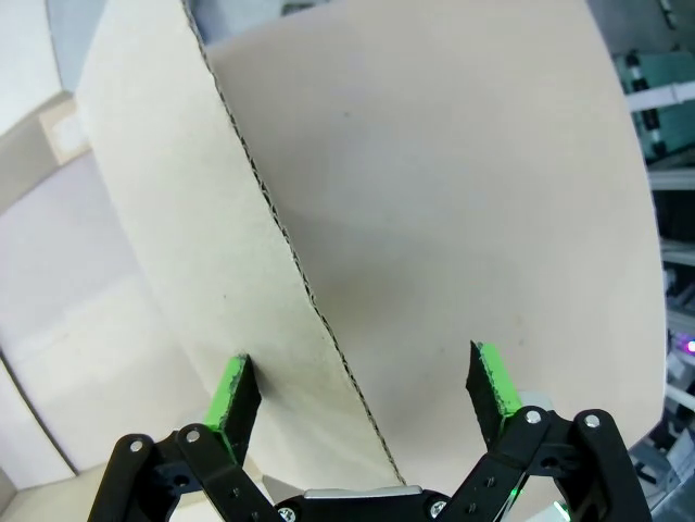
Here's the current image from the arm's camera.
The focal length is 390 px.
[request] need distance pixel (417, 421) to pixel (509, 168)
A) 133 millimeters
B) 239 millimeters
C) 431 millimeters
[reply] B
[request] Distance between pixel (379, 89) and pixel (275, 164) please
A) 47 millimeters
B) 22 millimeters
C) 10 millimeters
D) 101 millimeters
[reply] D
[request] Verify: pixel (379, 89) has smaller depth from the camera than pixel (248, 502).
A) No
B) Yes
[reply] A
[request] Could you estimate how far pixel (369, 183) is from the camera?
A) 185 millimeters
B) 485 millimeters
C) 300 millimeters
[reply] C
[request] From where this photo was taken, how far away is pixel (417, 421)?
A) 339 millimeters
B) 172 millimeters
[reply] A
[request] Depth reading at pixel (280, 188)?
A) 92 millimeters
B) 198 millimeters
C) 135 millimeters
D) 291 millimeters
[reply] D
